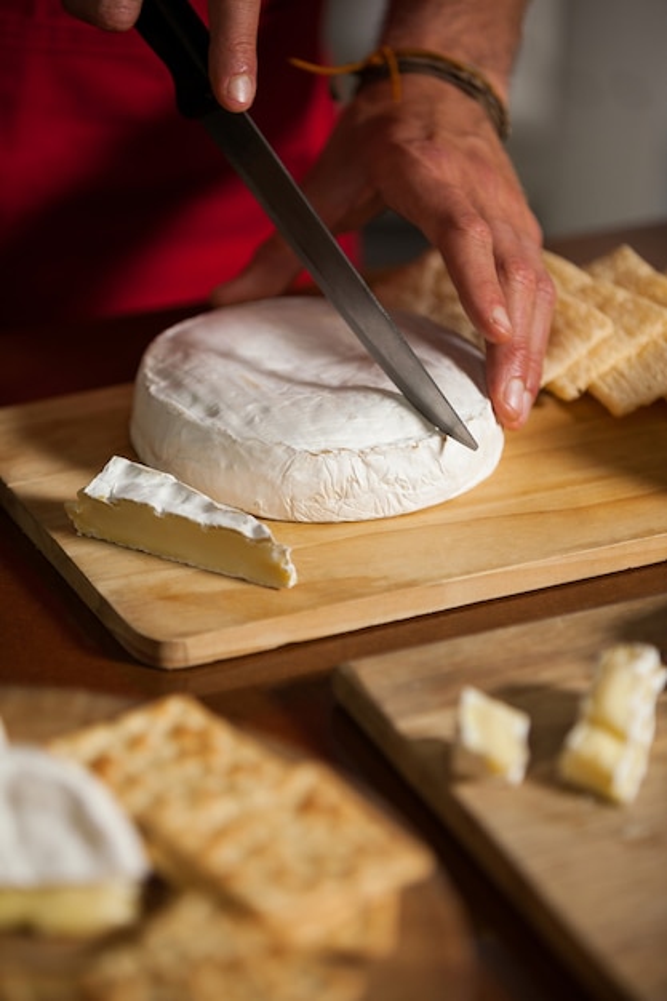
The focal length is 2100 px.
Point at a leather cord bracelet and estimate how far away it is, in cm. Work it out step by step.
Location: (426, 66)
Edges: (290, 59), (506, 107)
Span in pixels = sqrt((506 - 290)**2 + (107 - 59)**2) = 221 px
Real span ~ 9.7 cm
Distance from the camera = focal length * real span / span in pixels = 2100 * 9.7 / 221 = 92.2 cm
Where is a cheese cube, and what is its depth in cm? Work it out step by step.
Location: (490, 737)
Edges: (467, 686), (512, 784)
Span in pixels = sqrt((512 - 467)**2 + (784 - 686)**2) = 108 px
Real span ~ 3.1 cm
Distance from the camera = focal length * real span / span in pixels = 2100 * 3.1 / 108 = 60.3 cm
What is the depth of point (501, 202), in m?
0.860
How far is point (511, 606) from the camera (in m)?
0.715
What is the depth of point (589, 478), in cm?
78.0
